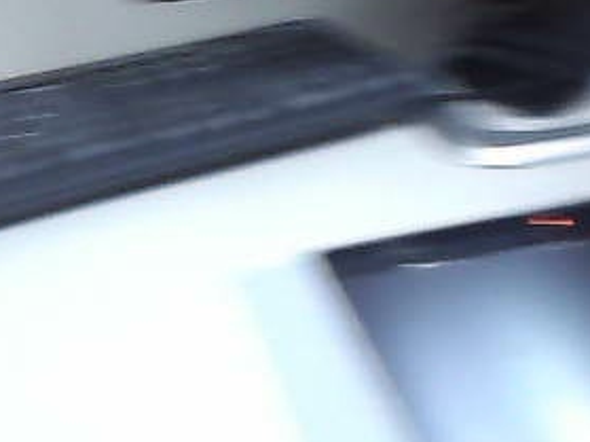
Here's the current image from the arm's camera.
Looking through the camera, point (550, 136) is about forty-three centimetres away.
The scene depth at point (240, 214) is forty centimetres.
The segment joining point (240, 214) and point (60, 311) has a length of nine centimetres.
The distance between the lens and point (60, 311) is thirty-four centimetres.
Between point (115, 210) and point (303, 385), the lens is nearest to point (303, 385).
Looking through the camera, point (542, 37) is about forty-seven centimetres away.
distance from point (115, 210) to point (542, 37) is roughly twenty-three centimetres
